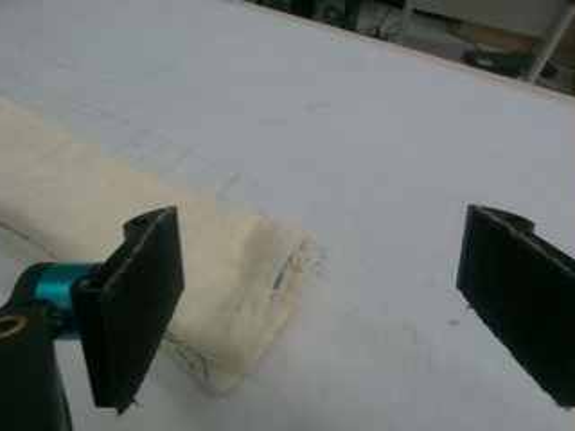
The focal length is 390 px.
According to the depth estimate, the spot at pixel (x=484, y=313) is 9.2 centimeters from the camera.
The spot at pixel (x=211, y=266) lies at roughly 17.4 centimeters from the camera.
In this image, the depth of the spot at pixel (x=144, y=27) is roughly 39.2 centimeters.
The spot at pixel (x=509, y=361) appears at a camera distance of 17.3 centimeters.
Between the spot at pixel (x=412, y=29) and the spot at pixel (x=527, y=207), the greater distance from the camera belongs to the spot at pixel (x=412, y=29).
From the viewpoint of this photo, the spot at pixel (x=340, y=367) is 16.3 centimeters away.
